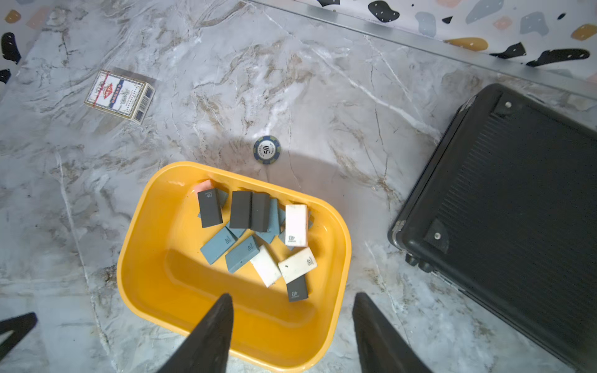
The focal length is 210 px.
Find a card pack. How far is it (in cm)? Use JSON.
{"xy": [120, 97], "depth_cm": 32.1}
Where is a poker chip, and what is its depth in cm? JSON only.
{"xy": [266, 149], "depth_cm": 30.6}
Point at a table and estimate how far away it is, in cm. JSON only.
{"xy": [322, 97], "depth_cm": 31.4}
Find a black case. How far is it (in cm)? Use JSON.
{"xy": [516, 209], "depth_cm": 21.1}
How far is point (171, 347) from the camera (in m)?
0.277
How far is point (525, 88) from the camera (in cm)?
29.1
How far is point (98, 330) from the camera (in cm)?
28.8
